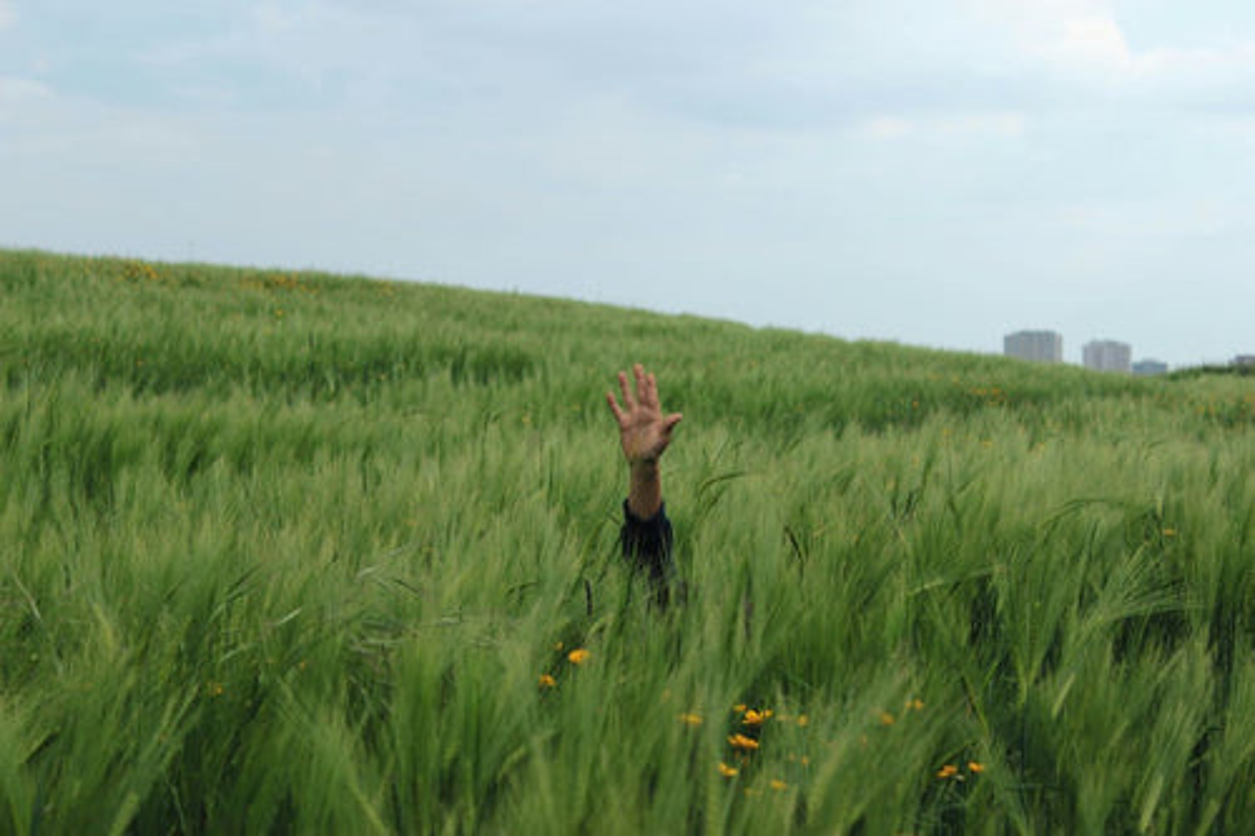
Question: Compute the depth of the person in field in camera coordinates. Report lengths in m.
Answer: 2.09 m

